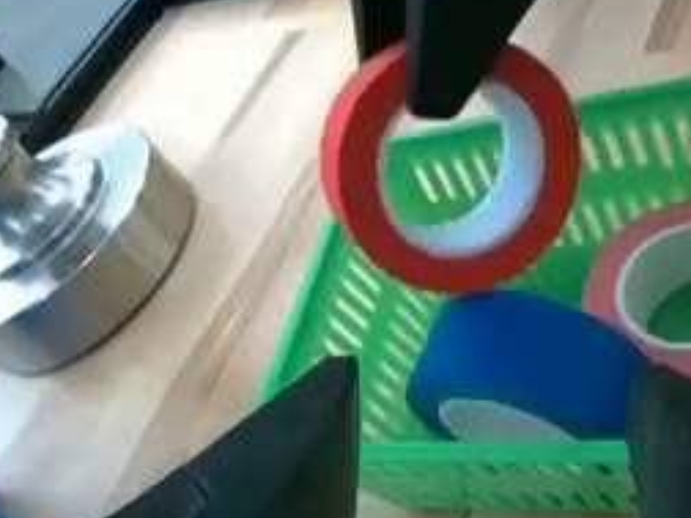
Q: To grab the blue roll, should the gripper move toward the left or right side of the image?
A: right
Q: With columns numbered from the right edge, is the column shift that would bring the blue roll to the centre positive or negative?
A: positive
